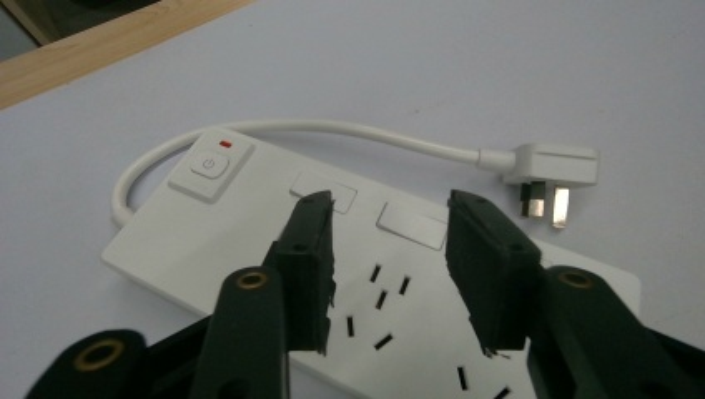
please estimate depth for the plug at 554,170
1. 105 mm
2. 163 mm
2
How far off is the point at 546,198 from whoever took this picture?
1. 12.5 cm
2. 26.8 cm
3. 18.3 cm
3
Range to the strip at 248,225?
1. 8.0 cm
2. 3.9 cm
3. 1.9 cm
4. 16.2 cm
4
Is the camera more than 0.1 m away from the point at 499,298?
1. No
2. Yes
1
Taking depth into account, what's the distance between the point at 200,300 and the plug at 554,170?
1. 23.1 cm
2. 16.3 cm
2
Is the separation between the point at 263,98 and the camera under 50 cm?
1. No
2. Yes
2
